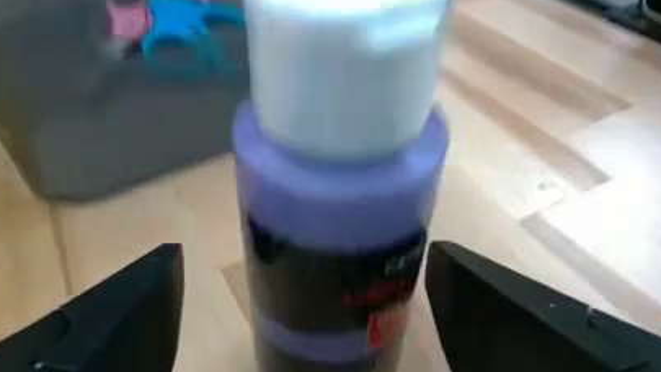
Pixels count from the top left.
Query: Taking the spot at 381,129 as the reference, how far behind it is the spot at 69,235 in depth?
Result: Approx. 93 mm.
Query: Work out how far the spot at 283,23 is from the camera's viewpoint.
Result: Approx. 61 mm.
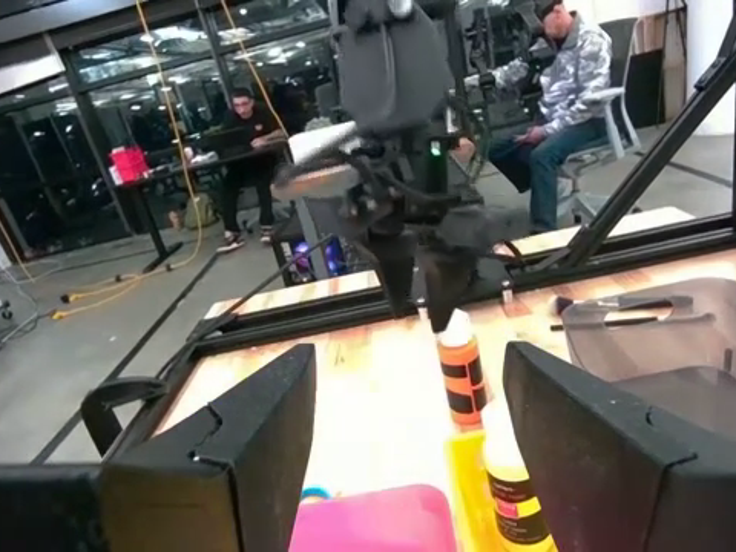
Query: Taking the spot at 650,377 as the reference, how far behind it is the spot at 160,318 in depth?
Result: Approx. 2634 mm.
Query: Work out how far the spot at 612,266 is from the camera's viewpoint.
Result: Approx. 613 mm.
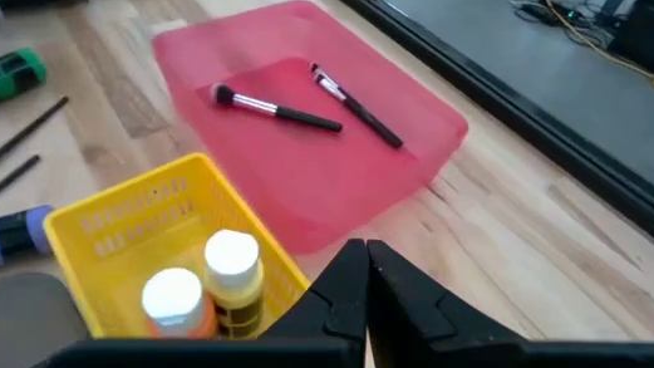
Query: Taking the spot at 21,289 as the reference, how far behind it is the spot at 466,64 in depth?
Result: Approx. 290 mm.
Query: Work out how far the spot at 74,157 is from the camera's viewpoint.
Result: Approx. 367 mm.
